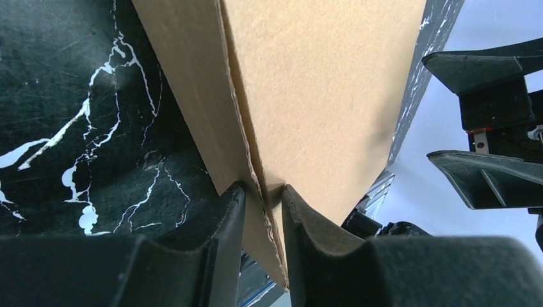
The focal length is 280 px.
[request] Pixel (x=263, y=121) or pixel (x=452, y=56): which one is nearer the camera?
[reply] Pixel (x=263, y=121).
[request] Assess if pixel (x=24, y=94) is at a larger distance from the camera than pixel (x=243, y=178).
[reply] No.
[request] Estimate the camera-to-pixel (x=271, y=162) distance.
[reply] About 12.9 cm.
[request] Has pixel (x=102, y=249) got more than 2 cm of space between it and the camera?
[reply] Yes.
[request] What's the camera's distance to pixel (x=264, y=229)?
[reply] About 15.7 cm.
